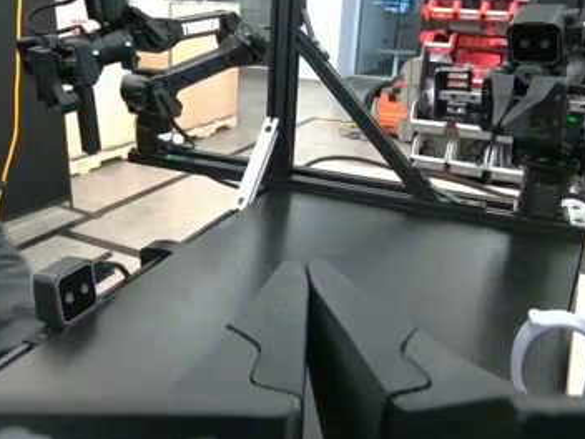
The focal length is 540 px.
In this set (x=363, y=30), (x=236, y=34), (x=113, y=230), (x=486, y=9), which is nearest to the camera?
(x=236, y=34)

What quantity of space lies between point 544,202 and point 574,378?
0.374 m

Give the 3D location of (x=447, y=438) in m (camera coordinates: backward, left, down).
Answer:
(-0.045, -0.012, 0.017)

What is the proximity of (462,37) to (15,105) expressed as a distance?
2.086 meters

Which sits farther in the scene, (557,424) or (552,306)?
(552,306)

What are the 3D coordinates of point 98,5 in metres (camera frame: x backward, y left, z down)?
(-0.707, 0.268, -0.295)

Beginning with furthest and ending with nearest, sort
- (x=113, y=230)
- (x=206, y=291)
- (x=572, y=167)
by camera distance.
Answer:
(x=113, y=230)
(x=572, y=167)
(x=206, y=291)

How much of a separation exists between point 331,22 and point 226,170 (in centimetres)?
443.5

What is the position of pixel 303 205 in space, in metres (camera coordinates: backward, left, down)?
(-0.759, -0.013, -0.020)

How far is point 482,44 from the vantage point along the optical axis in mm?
2281

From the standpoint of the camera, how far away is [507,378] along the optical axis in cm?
42.5

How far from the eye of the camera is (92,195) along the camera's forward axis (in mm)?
3209

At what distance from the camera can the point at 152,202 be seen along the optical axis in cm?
317.7

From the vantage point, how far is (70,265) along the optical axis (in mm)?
447

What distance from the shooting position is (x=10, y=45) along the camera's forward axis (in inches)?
94.26

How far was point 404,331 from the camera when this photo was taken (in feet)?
0.243

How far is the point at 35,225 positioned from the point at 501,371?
276.5 cm

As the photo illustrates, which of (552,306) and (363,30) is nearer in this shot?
(552,306)

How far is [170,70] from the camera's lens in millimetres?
866

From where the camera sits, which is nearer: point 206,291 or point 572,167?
point 206,291

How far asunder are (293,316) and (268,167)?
0.743 meters

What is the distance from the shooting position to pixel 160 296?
19.80 inches

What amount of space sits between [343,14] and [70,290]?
490.5 centimetres
